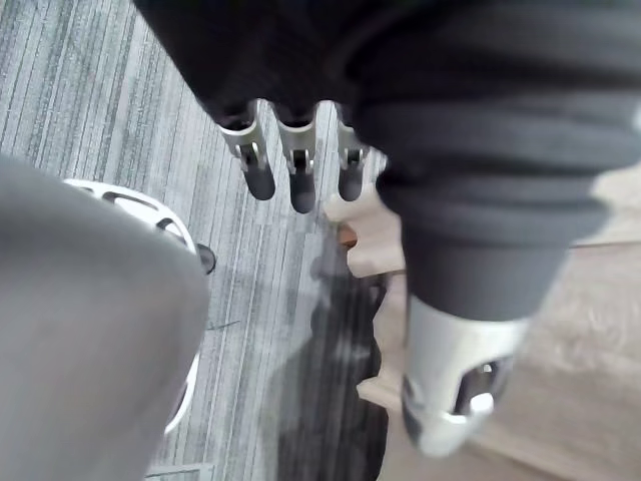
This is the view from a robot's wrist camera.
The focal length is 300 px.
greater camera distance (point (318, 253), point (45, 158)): Point (318, 253).
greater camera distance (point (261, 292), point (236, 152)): Point (261, 292).
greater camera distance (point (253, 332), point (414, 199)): Point (253, 332).
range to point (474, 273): 0.07 m.
